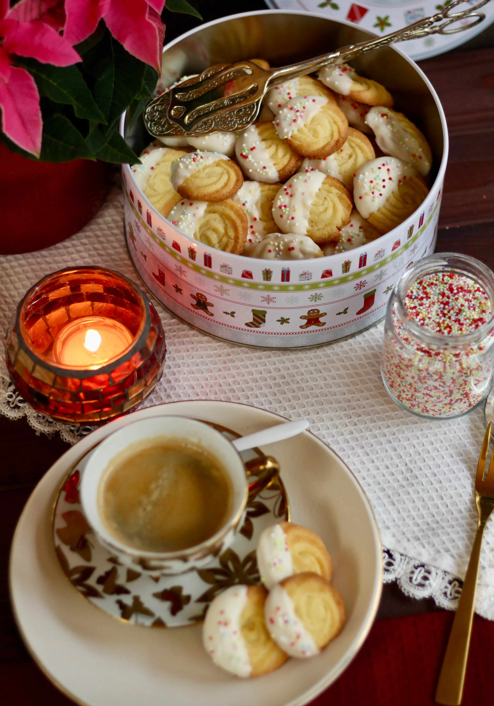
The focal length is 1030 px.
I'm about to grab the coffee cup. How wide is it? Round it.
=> 9 cm
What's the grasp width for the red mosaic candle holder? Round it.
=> 8 cm
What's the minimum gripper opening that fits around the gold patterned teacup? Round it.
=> 9 cm
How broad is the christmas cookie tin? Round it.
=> 18 cm
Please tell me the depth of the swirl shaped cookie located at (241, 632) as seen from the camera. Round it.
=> 46 cm
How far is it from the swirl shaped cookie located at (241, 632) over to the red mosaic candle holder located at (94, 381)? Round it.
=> 15 cm
